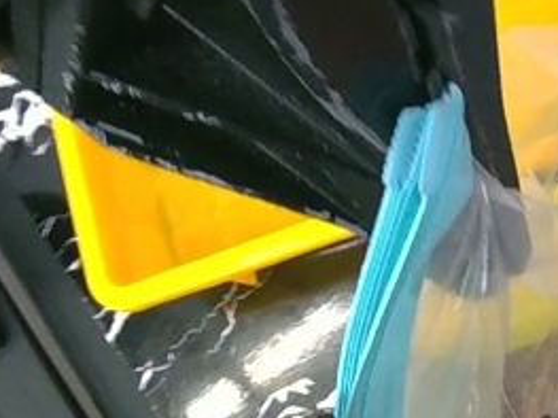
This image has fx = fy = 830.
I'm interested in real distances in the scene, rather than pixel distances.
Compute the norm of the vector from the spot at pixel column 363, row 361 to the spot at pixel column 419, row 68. As the crow flies, the spot at pixel column 363, row 361 to the spot at pixel column 419, row 68 is 0.050 metres.
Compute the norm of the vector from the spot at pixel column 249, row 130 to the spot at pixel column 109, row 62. As the crow flies, the spot at pixel column 249, row 130 to the spot at pixel column 109, row 62 is 0.026 metres.
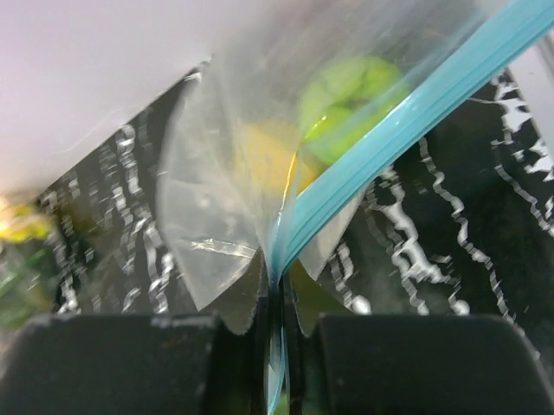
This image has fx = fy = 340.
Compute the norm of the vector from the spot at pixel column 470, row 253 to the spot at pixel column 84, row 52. As the crow flies, the spot at pixel column 470, row 253 to the spot at pixel column 84, row 52 is 0.359 metres.
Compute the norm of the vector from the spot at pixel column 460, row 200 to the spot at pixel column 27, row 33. As the crow flies, the spot at pixel column 460, row 200 to the spot at pixel column 27, row 33 is 0.354 metres.
